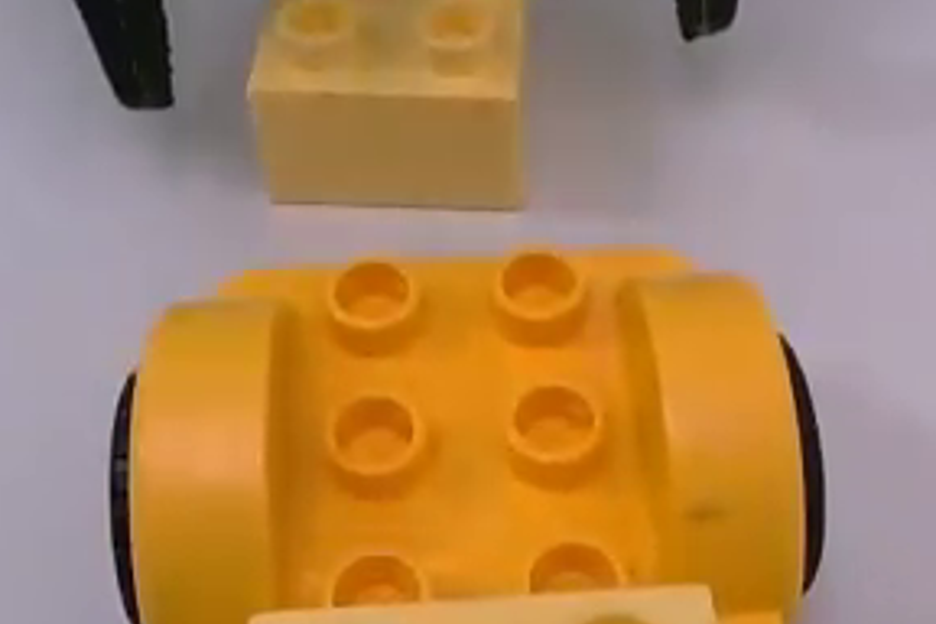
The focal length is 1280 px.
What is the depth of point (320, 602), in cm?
10.7
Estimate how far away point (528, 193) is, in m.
0.165
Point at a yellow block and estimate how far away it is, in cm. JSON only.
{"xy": [537, 420], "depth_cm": 11.9}
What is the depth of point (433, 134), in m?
0.155
